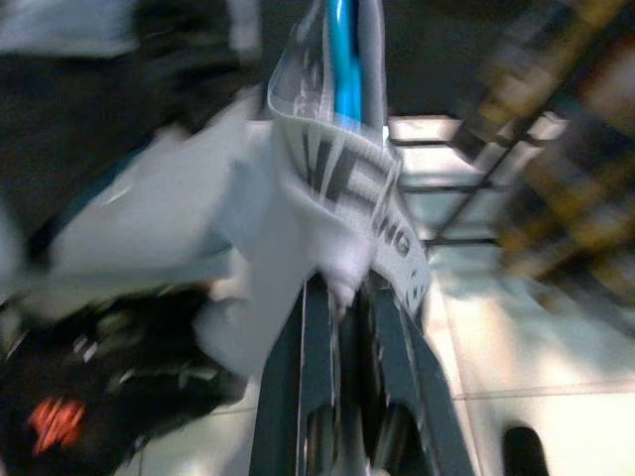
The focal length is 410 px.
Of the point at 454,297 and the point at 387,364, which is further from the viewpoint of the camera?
the point at 454,297

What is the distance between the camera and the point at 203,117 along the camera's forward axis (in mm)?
549

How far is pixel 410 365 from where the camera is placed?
70mm

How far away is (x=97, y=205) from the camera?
1.575 feet

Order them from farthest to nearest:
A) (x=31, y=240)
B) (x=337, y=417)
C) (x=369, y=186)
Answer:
1. (x=31, y=240)
2. (x=369, y=186)
3. (x=337, y=417)

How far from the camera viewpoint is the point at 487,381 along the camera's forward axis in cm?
78.5

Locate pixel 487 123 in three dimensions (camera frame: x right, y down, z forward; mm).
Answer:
(304, -206, 721)

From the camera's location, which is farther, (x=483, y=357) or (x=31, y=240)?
(x=483, y=357)

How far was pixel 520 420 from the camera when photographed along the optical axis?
751 mm

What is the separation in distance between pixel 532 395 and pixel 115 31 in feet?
2.978

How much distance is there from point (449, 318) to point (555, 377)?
0.229m

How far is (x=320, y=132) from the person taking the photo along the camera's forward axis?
9.2 cm

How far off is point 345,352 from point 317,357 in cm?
1.2

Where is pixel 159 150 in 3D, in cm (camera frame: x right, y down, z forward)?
(-20.9, -11.4, 52.5)

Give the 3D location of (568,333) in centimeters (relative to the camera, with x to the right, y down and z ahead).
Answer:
(52.6, 20.3, 84.2)

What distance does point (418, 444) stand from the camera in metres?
0.063

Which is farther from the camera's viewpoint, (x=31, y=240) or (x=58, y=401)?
(x=58, y=401)

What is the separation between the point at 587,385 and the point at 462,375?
0.828ft

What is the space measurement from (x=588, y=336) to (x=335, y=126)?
0.968 metres

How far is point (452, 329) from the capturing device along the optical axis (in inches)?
32.85

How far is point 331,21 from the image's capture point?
0.352 feet

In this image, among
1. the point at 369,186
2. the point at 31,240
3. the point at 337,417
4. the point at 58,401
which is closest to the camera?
the point at 337,417
